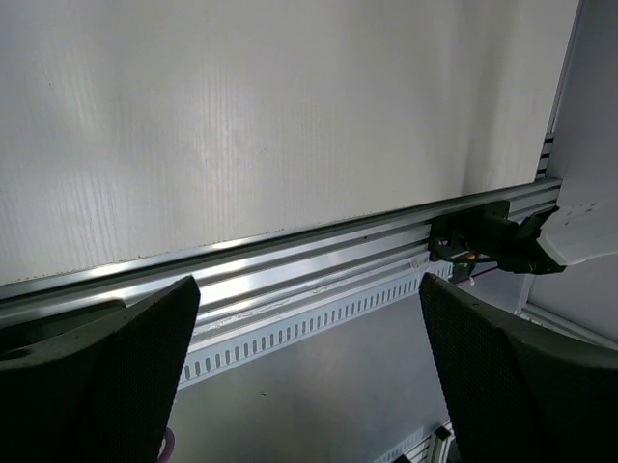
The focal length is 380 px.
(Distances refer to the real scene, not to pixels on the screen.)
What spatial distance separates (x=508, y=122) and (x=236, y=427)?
1.933ft

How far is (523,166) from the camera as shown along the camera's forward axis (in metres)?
0.66

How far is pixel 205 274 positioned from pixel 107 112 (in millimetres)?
162

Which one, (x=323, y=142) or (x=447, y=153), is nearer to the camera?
(x=323, y=142)

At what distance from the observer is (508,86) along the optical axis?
1.827 ft

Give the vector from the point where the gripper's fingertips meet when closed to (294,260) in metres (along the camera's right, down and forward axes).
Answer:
(-0.018, 0.012, 0.273)

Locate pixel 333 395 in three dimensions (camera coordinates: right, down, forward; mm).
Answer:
(31, 234, 544)

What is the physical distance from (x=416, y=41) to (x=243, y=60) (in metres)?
0.22

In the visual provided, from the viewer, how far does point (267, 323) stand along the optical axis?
427mm

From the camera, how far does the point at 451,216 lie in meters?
0.56

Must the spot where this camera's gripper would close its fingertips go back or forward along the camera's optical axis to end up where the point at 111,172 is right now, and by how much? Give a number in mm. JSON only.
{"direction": "forward", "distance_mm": 137}

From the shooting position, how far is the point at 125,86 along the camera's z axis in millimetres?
274

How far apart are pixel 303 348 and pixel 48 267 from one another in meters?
0.29

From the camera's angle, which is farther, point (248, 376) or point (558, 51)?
point (558, 51)

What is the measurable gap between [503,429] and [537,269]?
49.2 centimetres

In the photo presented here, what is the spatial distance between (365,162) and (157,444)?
37.4 centimetres

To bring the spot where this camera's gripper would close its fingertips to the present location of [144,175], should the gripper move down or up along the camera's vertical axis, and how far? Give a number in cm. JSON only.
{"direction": "up", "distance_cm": 6.5}

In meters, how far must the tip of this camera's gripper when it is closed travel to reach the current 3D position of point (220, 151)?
0.22

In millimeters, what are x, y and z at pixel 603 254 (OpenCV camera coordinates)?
(331, 22, 424)

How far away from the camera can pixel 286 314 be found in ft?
1.44

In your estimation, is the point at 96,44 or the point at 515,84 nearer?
the point at 96,44

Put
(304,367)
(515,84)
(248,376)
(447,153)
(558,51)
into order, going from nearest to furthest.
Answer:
(248,376) → (304,367) → (447,153) → (515,84) → (558,51)

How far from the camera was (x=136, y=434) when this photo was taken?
9.7cm

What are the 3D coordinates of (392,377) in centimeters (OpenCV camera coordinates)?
(13.3, 23.8, 62.4)

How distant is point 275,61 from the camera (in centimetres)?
33.5

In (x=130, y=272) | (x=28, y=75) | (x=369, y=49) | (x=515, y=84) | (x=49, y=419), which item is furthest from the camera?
(x=515, y=84)

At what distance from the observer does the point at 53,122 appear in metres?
0.26
